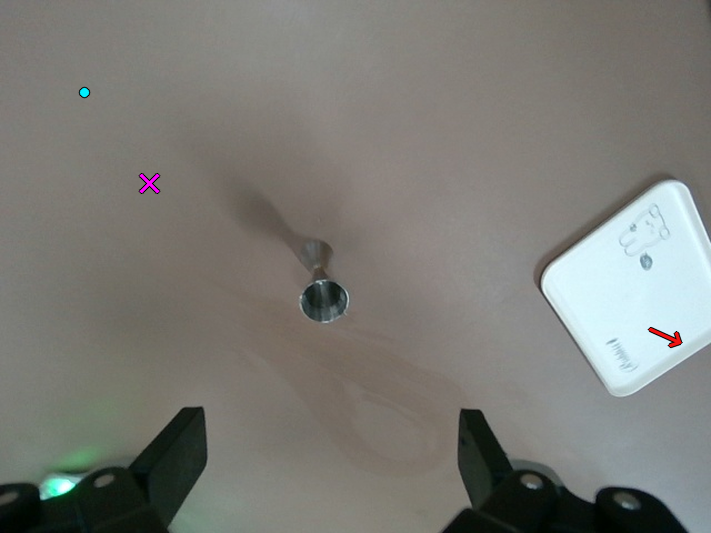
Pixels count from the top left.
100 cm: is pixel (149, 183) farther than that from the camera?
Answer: no
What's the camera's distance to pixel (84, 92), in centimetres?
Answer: 41.1 cm
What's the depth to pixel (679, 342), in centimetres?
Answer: 67.4 cm
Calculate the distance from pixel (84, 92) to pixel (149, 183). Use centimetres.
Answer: 10.0 cm
